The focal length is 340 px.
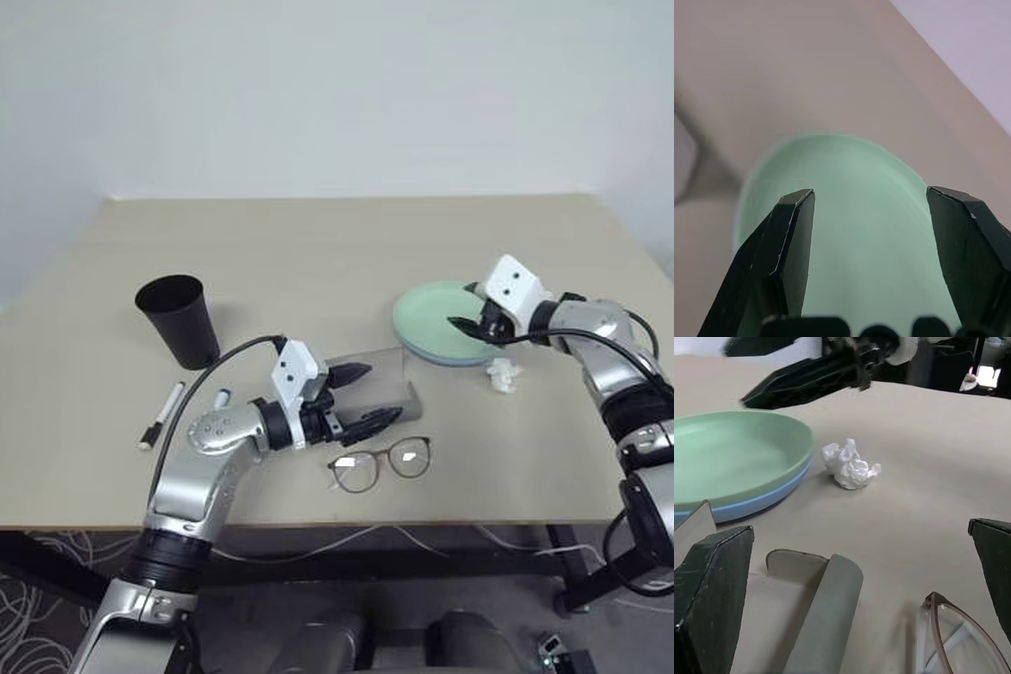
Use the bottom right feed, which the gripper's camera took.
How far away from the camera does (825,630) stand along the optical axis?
14.6 cm

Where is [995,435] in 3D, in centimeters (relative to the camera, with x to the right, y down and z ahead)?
(18.4, -8.4, 41.3)

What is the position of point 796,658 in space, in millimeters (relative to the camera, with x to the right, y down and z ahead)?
(-19, 61, 135)

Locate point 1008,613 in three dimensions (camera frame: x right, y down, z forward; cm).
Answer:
(4.1, 2.6, 8.5)

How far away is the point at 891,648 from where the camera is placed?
171mm

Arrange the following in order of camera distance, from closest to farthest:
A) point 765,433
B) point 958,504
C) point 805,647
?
point 805,647
point 958,504
point 765,433

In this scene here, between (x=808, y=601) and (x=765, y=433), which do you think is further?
(x=765, y=433)

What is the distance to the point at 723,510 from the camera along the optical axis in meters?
0.240

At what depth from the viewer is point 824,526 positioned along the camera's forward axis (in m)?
0.248

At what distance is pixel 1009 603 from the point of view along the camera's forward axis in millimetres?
85

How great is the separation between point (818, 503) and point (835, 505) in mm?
14

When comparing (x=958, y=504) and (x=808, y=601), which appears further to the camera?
(x=958, y=504)

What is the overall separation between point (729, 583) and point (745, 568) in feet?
0.049

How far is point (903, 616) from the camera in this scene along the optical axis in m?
0.186

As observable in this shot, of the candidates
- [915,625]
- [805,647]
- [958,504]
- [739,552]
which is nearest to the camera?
[739,552]

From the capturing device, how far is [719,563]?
7.4 cm

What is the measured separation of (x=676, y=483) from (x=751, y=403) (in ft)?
0.442

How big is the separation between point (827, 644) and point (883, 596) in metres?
0.063

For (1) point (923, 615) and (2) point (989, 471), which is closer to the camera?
(1) point (923, 615)

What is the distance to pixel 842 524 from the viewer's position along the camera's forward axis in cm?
25.2

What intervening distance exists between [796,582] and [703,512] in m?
0.066

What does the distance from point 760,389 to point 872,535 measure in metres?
0.123

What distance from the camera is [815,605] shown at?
0.508ft
